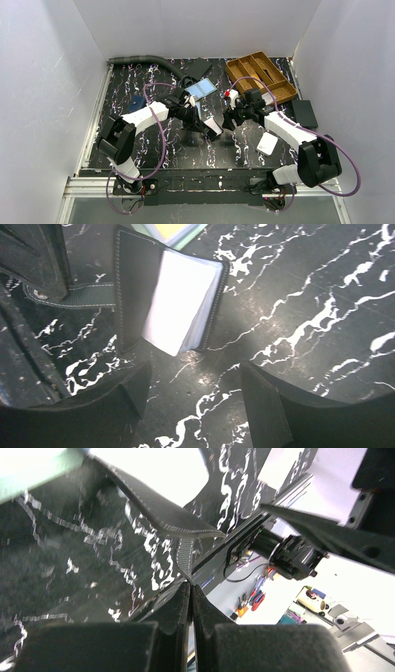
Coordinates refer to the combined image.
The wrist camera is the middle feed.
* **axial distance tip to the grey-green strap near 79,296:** 2.0 inches
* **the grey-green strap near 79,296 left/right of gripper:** left
